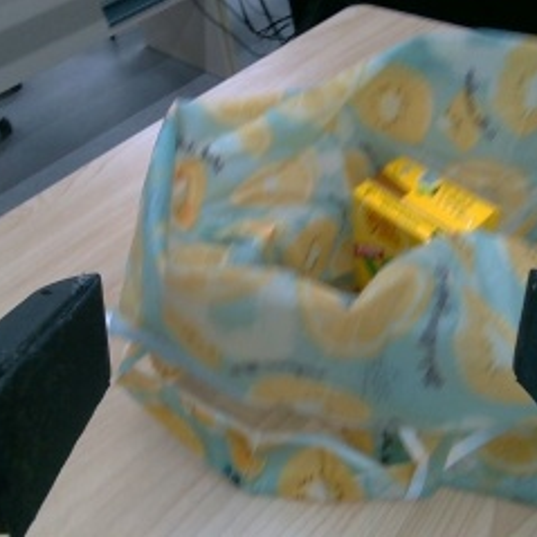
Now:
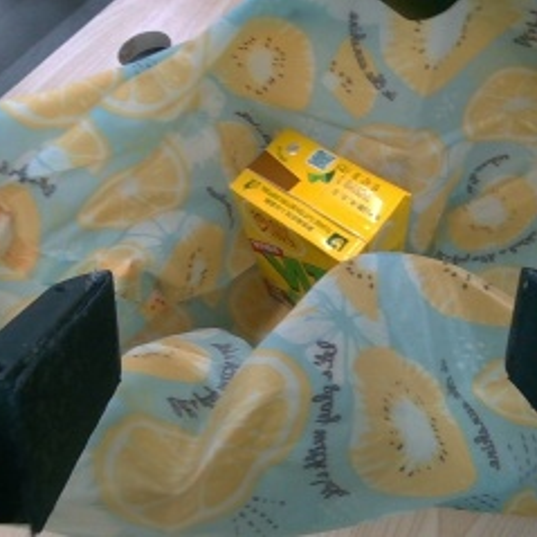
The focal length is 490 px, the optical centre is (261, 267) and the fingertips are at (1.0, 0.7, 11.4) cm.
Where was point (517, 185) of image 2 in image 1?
out of view
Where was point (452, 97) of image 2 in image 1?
out of view
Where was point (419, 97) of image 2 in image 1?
[513, 139]
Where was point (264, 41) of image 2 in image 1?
[396, 87]
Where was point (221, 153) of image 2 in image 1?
[344, 171]
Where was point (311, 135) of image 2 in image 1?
[421, 163]
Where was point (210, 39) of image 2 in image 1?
[360, 76]
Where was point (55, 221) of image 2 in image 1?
[215, 193]
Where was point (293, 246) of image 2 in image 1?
[397, 242]
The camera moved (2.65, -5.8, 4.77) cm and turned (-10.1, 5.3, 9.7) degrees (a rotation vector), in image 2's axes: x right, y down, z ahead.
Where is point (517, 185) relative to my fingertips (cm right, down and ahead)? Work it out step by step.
Same point in image 1: out of view, so can't triangulate
Depth ≈ 20.9 cm
Right of the camera ≈ 11.1 cm
Down from the camera ≈ -3.6 cm
Offset = (right, down, depth) - fingertips = (11.1, -3.6, 20.9) - (1.0, 0.7, 11.4) = (10.1, -4.3, 9.5) cm
If I closed now, would that point be between the fingertips? no
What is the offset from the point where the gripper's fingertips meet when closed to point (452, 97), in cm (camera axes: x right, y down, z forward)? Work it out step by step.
Same point in image 1: out of view, so can't triangulate
Depth ≈ 18.1 cm
Right of the camera = (x - centre x) · depth / focal length = (452 - 261) · 18.1 / 490 = 7.1 cm
Down from the camera = (y - centre y) · depth / focal length = (97 - 267) · 18.1 / 490 = -6.3 cm
Offset = (right, down, depth) - fingertips = (7.1, -6.3, 18.1) - (1.0, 0.7, 11.4) = (6.1, -7.0, 6.7) cm
If I closed now, would that point be between the fingertips? no
